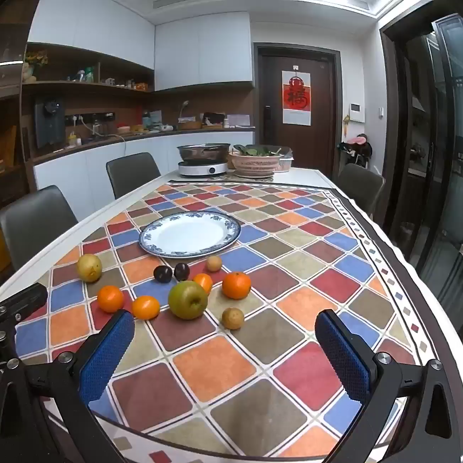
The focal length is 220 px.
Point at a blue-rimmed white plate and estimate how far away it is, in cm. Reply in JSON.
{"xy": [190, 233], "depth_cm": 47.3}
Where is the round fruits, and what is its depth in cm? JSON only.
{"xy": [188, 299], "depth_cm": 24.9}
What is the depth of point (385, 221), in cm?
171.5
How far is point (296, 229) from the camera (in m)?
0.491
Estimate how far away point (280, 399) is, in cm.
16.9
